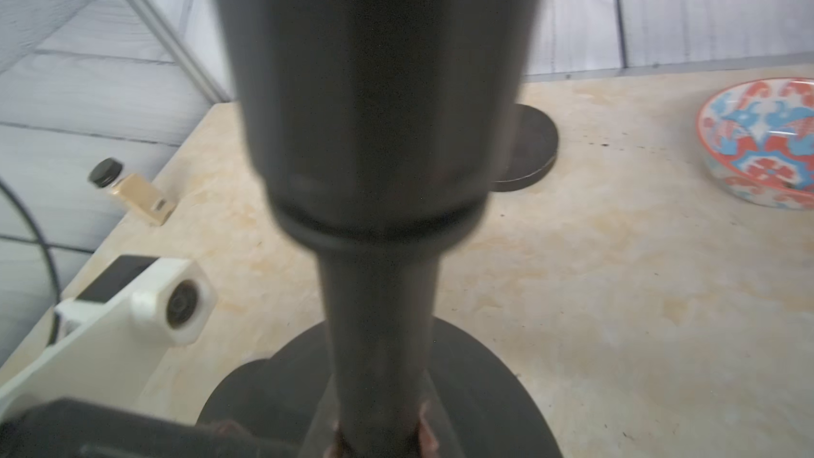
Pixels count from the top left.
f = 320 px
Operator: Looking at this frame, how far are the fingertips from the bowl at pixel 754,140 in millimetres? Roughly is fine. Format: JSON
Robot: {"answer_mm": 396}
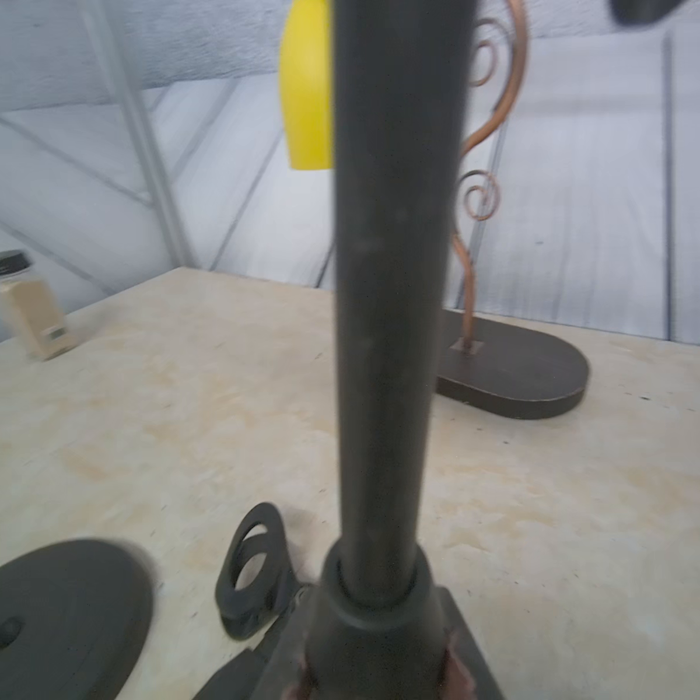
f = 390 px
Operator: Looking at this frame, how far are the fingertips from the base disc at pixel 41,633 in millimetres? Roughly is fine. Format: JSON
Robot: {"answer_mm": 199}
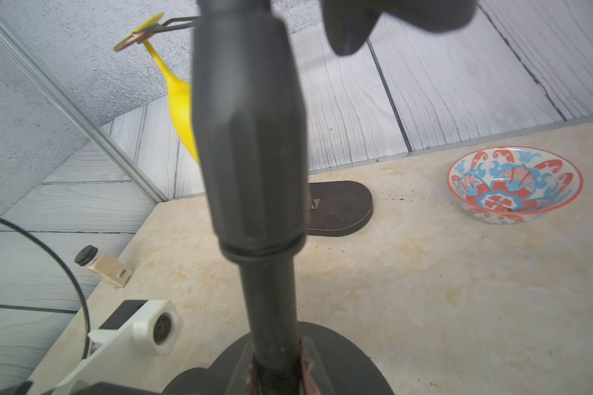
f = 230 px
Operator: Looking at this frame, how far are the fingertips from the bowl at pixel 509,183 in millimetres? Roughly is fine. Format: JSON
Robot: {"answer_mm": 392}
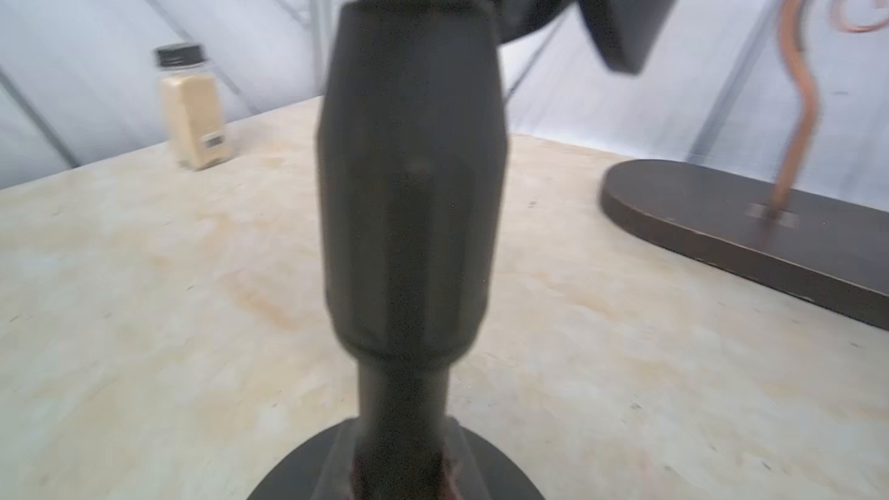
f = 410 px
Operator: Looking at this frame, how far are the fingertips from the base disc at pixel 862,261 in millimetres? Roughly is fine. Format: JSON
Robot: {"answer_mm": 299}
